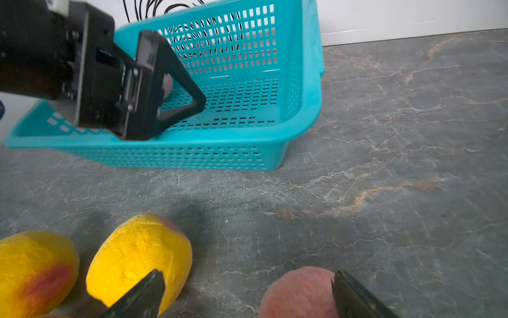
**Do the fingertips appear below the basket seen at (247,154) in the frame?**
yes

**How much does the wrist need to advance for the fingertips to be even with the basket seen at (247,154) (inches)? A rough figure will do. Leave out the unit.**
4

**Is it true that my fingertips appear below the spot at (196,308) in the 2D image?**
no

